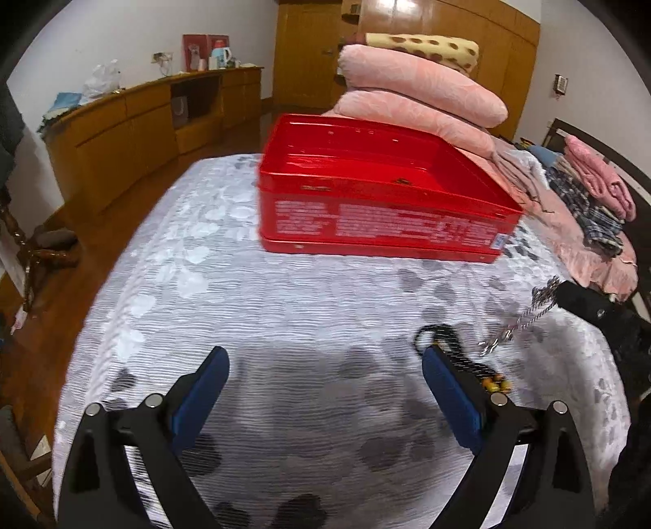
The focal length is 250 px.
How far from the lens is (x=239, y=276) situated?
0.584ft

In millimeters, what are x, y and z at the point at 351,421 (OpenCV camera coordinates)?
(14, 77, 118)

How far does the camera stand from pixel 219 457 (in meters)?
0.094

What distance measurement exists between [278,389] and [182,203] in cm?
22.3

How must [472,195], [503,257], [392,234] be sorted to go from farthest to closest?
[472,195] → [503,257] → [392,234]

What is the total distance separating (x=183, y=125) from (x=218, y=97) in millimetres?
462

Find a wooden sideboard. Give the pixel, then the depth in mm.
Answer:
[134,134], 942 mm

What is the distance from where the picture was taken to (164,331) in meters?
0.138

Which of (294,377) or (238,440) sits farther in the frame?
(294,377)

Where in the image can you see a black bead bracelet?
(444, 338)

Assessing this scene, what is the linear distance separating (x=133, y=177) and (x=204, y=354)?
5.135 ft

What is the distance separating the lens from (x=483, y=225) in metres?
0.187

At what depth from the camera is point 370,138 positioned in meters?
0.333

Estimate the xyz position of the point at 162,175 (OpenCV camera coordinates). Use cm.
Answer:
(-103.3, -64.6, 124.3)

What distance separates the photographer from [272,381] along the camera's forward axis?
129 millimetres

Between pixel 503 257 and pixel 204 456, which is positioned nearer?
pixel 204 456

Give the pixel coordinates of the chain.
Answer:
(525,318)

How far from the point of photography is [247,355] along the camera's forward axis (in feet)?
0.452

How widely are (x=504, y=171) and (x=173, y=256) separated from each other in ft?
3.303

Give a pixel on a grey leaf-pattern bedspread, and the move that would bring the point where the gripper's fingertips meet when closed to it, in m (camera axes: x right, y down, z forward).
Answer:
[285,309], offset (-0.027, -0.013, 0.033)

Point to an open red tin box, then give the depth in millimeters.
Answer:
(383, 204), 170 millimeters

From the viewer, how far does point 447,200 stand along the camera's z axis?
0.551ft
